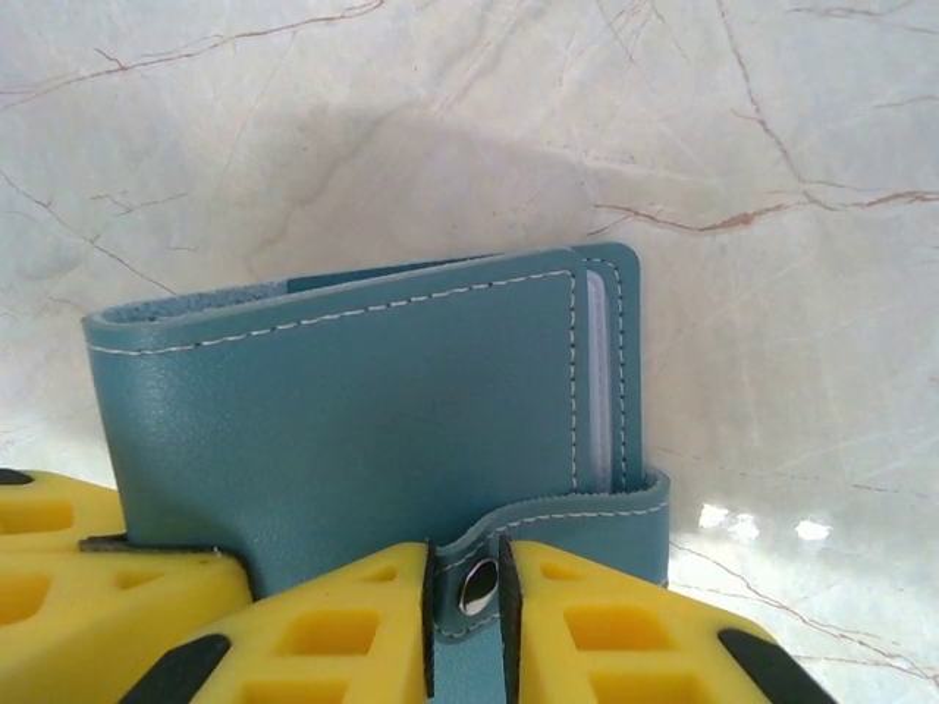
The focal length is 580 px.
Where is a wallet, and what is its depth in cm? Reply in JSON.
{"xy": [308, 424], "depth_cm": 8.3}
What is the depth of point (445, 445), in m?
0.090
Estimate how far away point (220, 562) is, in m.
0.081
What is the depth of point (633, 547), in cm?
9.9
